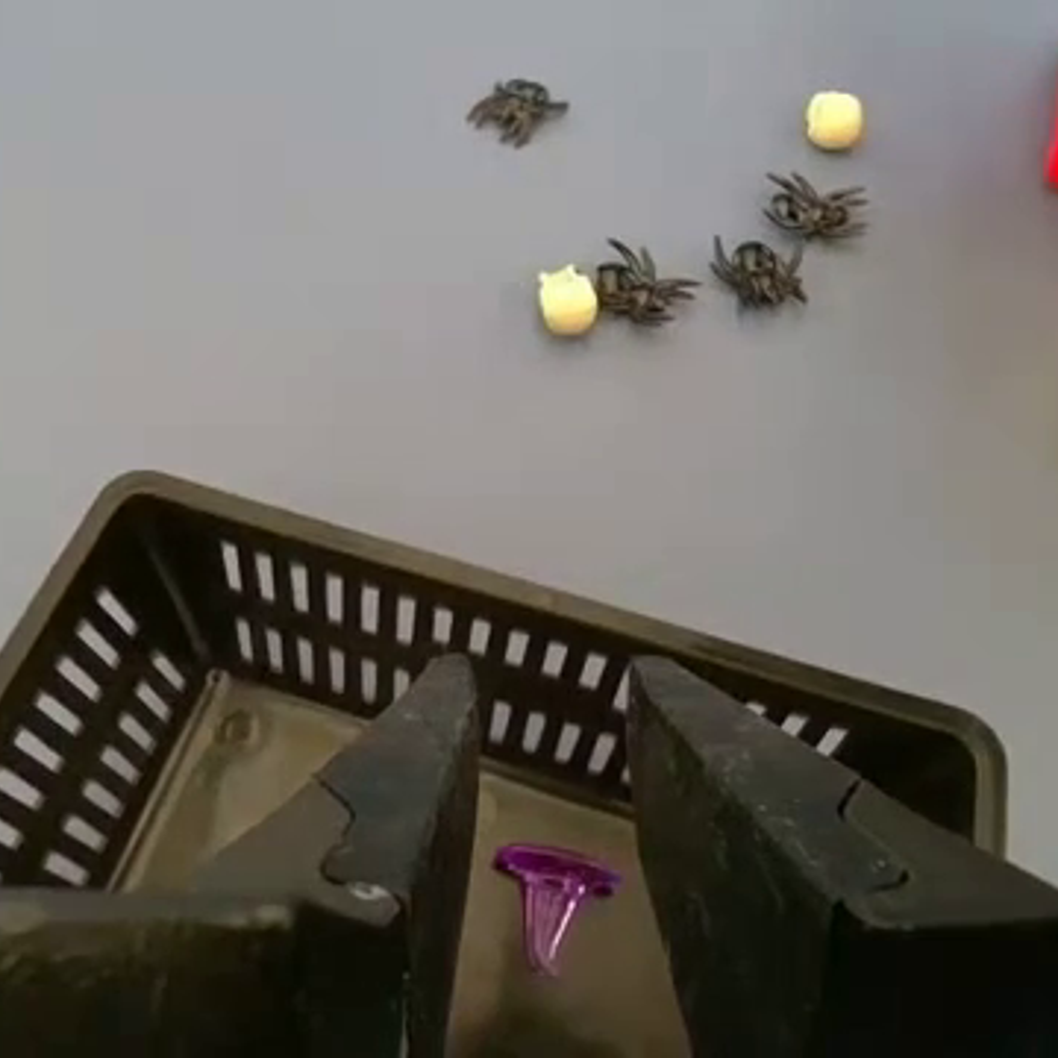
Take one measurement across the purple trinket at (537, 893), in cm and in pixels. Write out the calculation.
Real size ≈ 1.8 cm
Edge pixels: (496, 862), (573, 920)
Size in the image = √((573 - 496)² + (920 - 862)²) = 96 px
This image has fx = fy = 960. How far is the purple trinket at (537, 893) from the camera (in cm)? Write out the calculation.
Distance = focal length × real size / size in the image = 960 × 1.8 / 96 = 18.0 cm
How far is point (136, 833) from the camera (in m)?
0.185
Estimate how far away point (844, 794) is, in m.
0.071
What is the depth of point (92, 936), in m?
0.035
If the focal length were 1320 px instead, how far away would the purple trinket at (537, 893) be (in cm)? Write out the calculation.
Distance = focal length × real size / size in the image = 1320 × 1.8 / 96 = 24.8 cm
